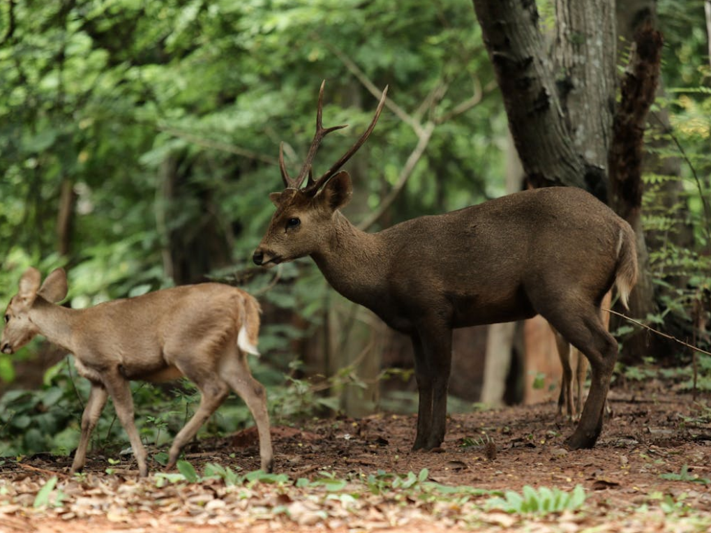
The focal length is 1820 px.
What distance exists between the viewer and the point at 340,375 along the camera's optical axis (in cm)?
2055

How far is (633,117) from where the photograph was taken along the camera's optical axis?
15716 millimetres

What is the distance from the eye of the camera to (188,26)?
26278 mm

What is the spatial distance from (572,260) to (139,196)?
2135 centimetres

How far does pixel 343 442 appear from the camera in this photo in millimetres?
15515

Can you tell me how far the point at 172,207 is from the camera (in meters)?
30.3

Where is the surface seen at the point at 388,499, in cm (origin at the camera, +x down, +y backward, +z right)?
(131, -1020, 18)

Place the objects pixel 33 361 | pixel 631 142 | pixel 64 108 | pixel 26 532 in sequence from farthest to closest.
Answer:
pixel 33 361 > pixel 64 108 > pixel 631 142 > pixel 26 532

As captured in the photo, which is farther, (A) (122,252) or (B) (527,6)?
(A) (122,252)

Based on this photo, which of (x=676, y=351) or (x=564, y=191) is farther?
(x=676, y=351)

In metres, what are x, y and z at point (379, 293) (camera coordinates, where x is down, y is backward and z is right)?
(0.21, -14.09, 0.19)

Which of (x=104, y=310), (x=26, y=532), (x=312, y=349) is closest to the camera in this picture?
(x=26, y=532)

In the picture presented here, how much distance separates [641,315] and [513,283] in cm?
521

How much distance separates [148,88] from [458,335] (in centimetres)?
1504

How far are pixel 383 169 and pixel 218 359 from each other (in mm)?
19759

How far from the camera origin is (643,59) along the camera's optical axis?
15.2 m

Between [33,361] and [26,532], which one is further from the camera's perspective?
[33,361]

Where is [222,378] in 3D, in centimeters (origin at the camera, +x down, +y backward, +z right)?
(72, -1175, -86)

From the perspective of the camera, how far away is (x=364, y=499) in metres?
10.1

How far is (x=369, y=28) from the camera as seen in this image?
2660cm

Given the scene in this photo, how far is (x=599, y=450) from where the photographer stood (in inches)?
521

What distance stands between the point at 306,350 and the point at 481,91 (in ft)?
26.3

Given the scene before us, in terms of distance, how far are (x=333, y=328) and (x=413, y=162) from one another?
15.1ft
